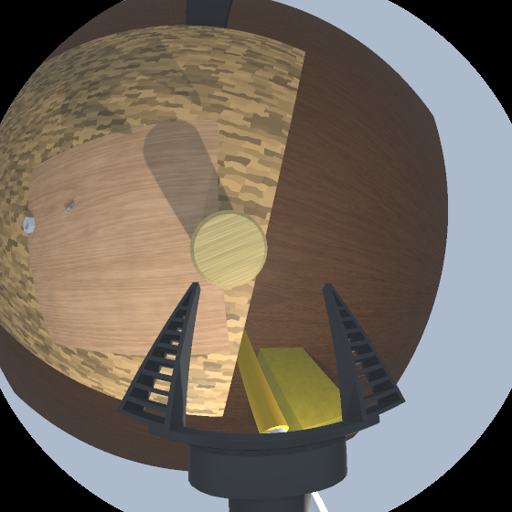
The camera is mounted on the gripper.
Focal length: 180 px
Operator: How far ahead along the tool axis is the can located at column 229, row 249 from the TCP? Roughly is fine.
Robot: 4 cm
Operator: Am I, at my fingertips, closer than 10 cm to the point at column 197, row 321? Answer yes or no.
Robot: No
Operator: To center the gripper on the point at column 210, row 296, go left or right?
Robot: Left
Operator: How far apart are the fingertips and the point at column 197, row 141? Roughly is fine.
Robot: 25 cm
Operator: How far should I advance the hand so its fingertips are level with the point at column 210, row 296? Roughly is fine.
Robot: 7 cm
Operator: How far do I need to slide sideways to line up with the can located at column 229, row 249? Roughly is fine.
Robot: 3 cm to the left
